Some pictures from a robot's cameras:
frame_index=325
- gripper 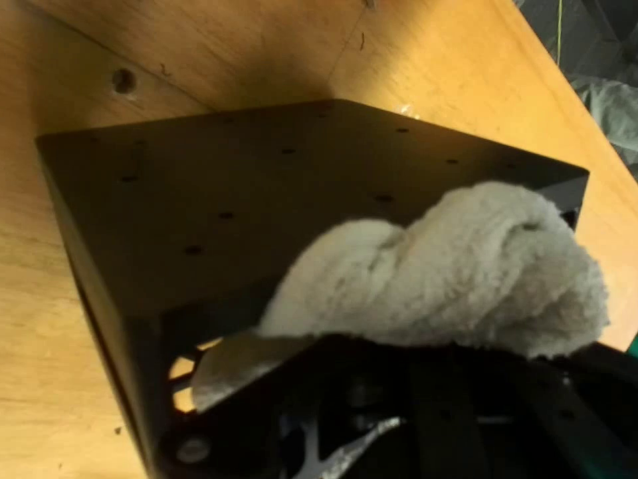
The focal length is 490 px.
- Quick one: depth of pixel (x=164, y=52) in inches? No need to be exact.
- 8 inches.
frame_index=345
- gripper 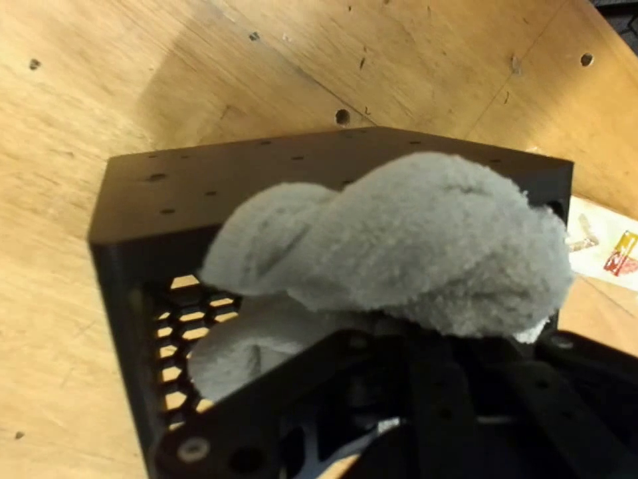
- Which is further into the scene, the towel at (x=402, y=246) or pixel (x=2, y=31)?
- Pixel (x=2, y=31).
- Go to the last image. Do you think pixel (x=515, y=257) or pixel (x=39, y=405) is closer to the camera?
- Pixel (x=515, y=257).
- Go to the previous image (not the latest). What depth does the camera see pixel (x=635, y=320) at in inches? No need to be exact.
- 24 inches.
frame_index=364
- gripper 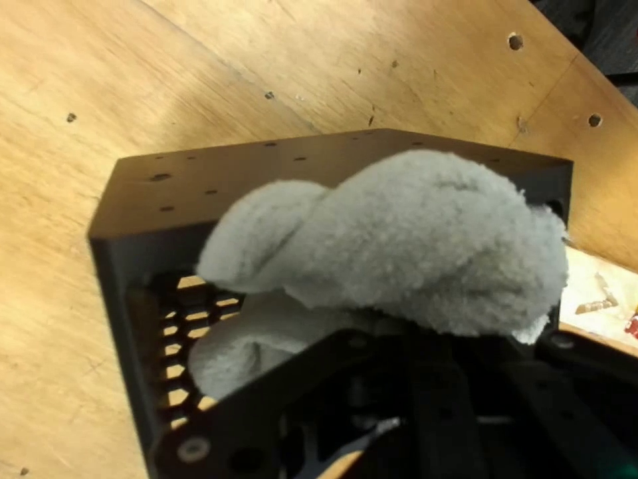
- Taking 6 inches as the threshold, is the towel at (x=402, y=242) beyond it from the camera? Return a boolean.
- False
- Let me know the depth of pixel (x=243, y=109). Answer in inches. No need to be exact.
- 12 inches.
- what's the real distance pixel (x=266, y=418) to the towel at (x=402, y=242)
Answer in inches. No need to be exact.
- 2 inches.
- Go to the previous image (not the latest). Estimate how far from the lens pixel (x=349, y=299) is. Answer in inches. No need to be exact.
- 5 inches.
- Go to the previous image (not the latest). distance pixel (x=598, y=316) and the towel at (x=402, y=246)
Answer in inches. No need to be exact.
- 15 inches.
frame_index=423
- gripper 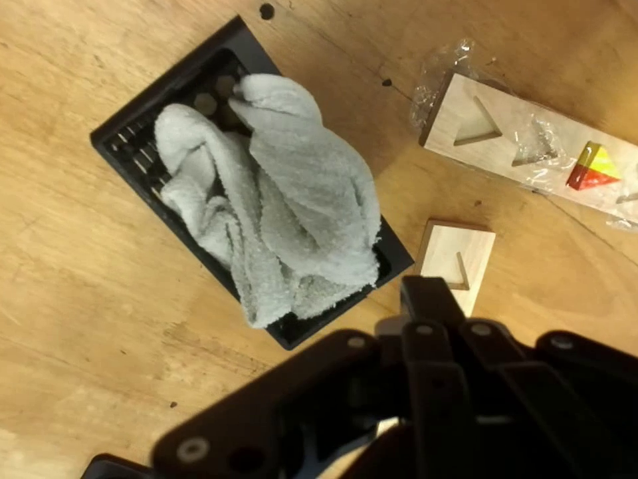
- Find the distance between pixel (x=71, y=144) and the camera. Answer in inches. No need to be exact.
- 13 inches.
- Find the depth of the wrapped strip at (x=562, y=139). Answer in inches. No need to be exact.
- 14 inches.
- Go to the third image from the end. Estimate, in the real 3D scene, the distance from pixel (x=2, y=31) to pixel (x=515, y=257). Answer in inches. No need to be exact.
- 11 inches.
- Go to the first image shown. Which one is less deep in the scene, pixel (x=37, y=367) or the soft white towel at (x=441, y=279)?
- The soft white towel at (x=441, y=279).
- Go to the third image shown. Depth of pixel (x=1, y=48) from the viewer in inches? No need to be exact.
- 11 inches.
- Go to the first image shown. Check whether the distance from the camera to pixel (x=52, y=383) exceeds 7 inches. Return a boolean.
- True
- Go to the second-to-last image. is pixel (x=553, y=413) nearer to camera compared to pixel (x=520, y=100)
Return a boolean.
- True
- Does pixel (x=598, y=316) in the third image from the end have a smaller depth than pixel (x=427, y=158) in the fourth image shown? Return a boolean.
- False
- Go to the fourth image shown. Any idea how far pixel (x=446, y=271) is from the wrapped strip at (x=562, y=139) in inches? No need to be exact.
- 5 inches.
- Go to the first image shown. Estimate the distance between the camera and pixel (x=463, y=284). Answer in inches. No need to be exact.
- 4 inches.
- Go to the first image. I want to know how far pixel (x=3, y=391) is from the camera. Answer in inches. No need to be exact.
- 8 inches.
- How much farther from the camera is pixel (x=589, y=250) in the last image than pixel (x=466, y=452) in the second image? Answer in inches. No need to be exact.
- 13 inches.
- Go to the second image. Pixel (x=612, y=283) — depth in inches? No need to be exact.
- 15 inches.
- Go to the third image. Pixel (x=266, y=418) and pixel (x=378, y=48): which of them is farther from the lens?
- Pixel (x=378, y=48).
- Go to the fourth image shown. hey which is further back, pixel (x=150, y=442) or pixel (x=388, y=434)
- Pixel (x=150, y=442).
